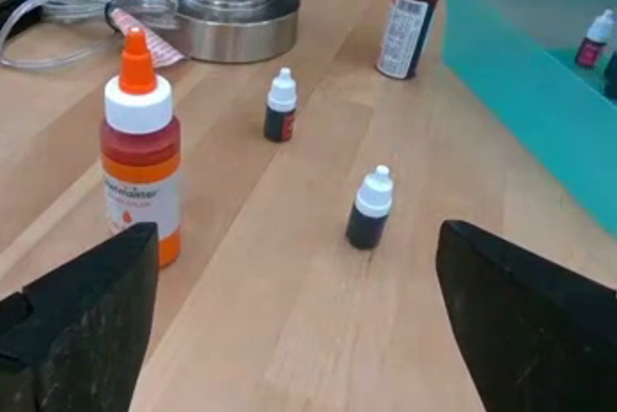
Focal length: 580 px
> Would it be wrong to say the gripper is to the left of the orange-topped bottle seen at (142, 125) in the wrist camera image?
yes
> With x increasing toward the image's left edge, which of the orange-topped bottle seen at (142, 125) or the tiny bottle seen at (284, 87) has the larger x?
the orange-topped bottle
